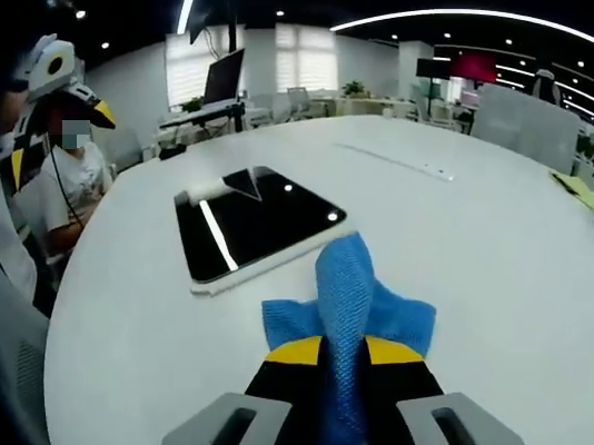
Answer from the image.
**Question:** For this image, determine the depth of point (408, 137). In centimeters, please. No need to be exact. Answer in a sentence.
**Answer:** The camera is separated from point (408, 137) by 58cm.

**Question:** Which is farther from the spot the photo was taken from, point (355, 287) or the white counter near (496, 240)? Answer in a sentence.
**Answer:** Checking point (355, 287) against the white counter near (496, 240), the farther from the camera turns out to be the white counter near (496, 240).

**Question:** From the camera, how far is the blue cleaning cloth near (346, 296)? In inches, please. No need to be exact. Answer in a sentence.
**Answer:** Seen from the camera, the blue cleaning cloth near (346, 296) lies at a depth of 4in.

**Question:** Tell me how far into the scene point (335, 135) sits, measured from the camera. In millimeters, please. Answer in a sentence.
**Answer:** The camera sees point (335, 135) at a depth of 612mm.

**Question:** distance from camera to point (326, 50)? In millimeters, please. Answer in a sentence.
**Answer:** The depth of point (326, 50) is 4445mm.

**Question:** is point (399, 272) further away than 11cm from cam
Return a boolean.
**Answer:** true

